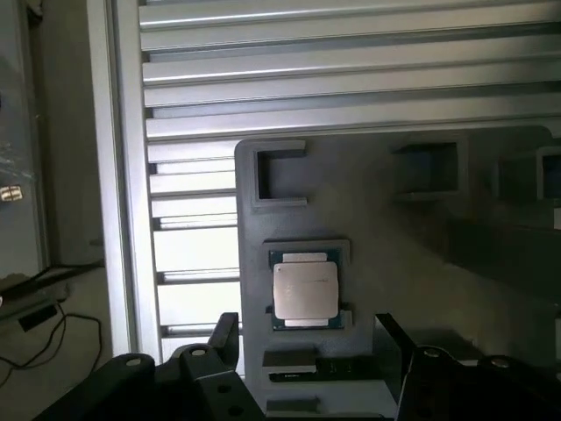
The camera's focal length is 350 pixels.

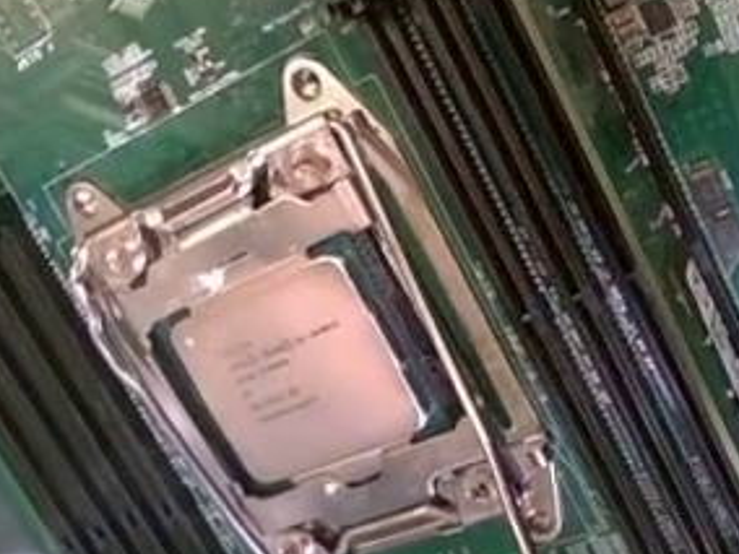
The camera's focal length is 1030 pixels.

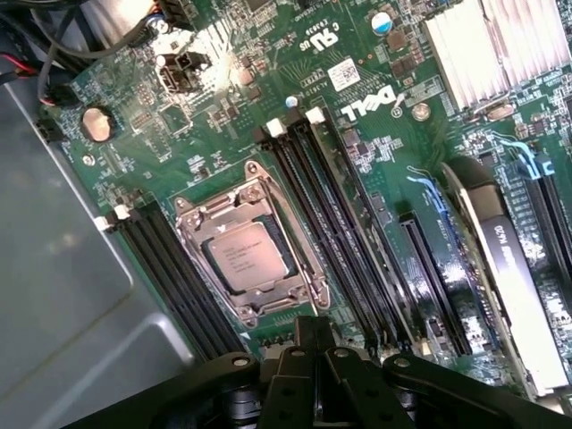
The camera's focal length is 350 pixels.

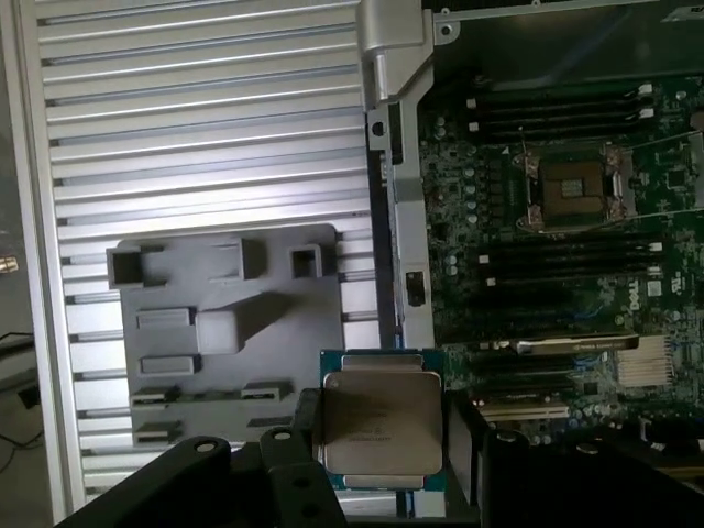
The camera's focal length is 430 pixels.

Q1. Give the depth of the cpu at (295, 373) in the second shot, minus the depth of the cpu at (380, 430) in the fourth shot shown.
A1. 59 millimeters

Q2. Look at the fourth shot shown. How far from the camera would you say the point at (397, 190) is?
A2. Approx. 250 millimeters

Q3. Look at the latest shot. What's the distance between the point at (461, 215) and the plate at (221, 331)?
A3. Approx. 235 millimeters

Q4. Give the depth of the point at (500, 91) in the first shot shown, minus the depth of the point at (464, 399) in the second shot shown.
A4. 44 millimeters

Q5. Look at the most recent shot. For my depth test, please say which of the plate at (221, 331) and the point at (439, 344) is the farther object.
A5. The point at (439, 344)

